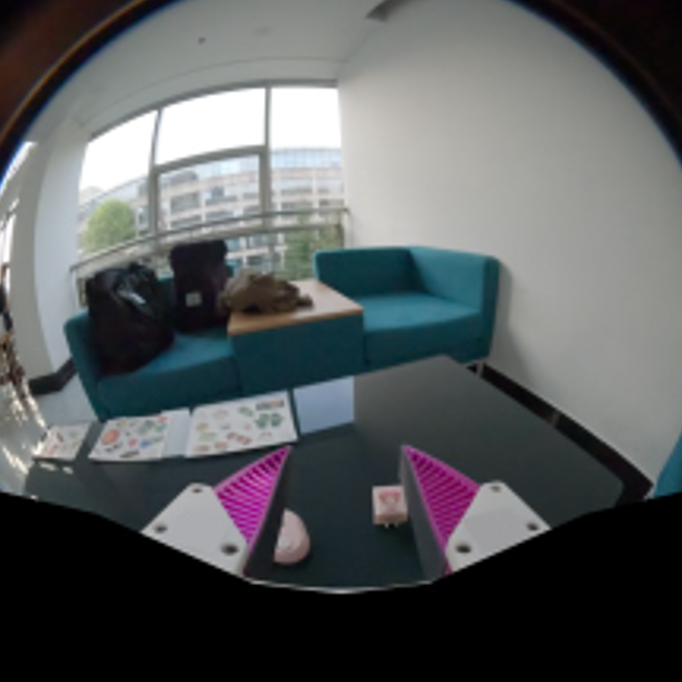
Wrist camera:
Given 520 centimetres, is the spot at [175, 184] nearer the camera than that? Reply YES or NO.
YES
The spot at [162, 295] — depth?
103.5 centimetres
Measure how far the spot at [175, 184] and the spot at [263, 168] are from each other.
101.8 centimetres
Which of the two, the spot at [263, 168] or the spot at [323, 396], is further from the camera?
the spot at [263, 168]
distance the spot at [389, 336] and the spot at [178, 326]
98.6 centimetres
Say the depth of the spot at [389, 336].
100.5 centimetres
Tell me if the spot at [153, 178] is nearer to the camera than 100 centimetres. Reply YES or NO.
NO
